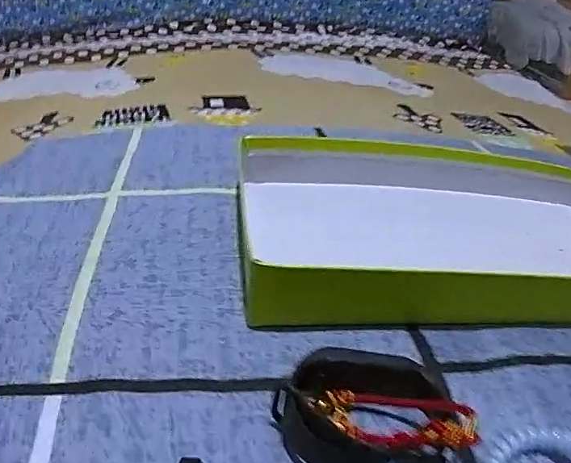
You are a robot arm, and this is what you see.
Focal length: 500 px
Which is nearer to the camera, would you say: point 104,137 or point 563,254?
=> Point 563,254 is nearer the lens.
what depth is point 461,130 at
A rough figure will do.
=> 73 cm.
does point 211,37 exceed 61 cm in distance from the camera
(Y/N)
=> Y
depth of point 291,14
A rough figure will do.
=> I'd say 135 cm.
